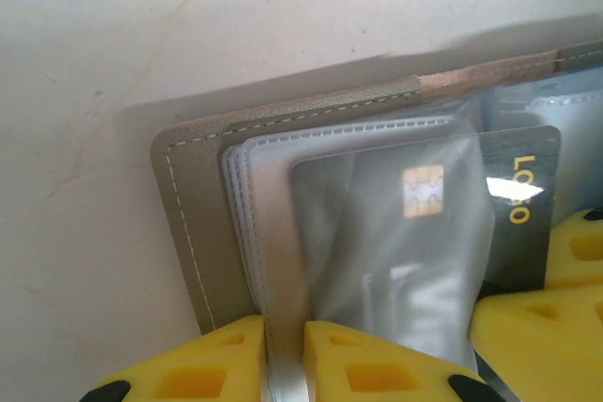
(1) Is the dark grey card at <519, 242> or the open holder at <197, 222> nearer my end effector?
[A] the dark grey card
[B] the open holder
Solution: [B]
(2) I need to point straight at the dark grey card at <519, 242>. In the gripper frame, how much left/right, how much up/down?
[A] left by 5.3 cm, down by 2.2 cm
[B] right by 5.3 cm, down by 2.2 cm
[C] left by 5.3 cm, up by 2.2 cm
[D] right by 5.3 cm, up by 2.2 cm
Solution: [D]
